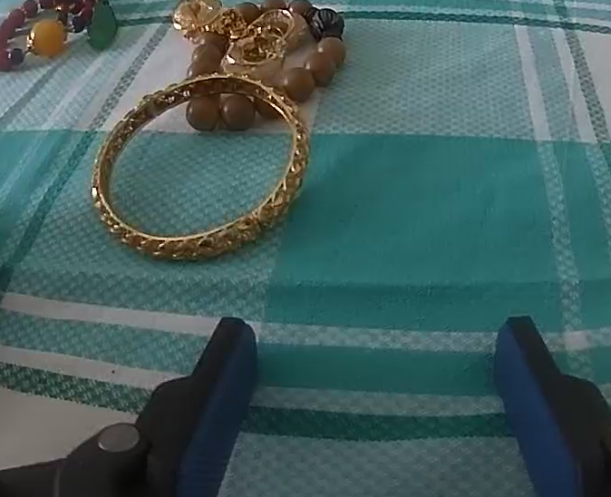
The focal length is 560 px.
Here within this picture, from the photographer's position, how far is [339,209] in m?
0.155

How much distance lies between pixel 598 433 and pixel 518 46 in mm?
170

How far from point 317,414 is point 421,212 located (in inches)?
2.50

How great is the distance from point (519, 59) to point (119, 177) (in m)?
0.152

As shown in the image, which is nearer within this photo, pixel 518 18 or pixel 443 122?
pixel 443 122

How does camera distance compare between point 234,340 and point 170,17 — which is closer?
point 234,340

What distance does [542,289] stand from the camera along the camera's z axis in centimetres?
13.1

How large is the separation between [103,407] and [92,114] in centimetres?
11.7

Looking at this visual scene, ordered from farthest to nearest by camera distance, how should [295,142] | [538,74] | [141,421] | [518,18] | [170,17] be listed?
[170,17] → [518,18] → [538,74] → [295,142] → [141,421]

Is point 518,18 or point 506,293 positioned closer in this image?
point 506,293

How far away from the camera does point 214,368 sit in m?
0.102

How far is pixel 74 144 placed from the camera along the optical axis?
186 millimetres

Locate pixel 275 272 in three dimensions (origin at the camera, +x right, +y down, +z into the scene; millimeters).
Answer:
(-8, 6, 144)

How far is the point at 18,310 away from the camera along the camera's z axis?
0.467 feet

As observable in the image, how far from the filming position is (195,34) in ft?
0.721

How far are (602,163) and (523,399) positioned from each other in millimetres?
96

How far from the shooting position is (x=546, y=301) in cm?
12.9

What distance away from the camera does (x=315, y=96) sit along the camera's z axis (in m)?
0.188

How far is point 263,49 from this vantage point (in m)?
0.202

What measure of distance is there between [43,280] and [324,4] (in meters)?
0.166

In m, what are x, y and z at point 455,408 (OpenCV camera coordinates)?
(0.032, 0.036, 0.116)

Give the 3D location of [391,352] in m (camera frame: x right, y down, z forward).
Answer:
(0.019, 0.024, 0.127)

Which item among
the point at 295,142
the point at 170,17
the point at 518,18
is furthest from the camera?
the point at 170,17
